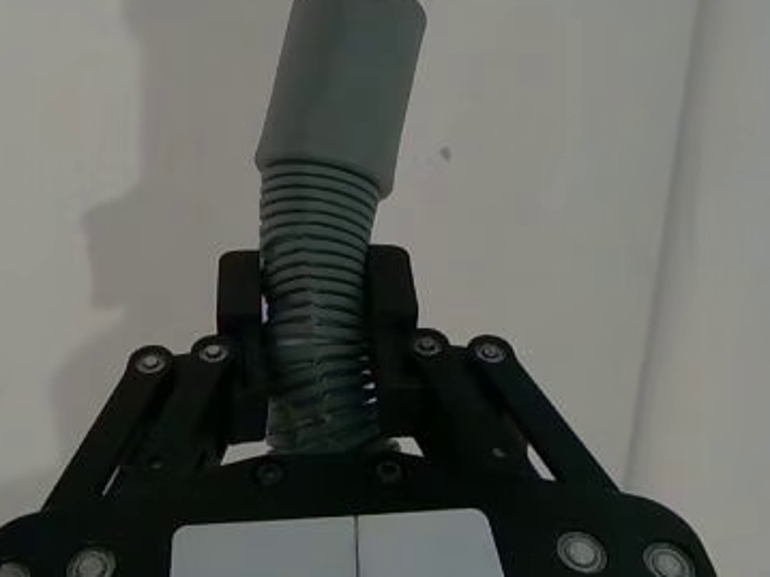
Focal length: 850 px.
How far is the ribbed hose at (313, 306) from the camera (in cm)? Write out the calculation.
Physical span ≈ 1.7 cm
Edges: (268, 306), (360, 307)
Apparent span = √((360 - 268)² + (307 - 306)²) = 92 px
Depth = focal length · physical span / apparent span = 850 · 1.7 / 92 = 15.7 cm
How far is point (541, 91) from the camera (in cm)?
33.6
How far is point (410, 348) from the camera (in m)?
0.150
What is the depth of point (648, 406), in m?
0.358
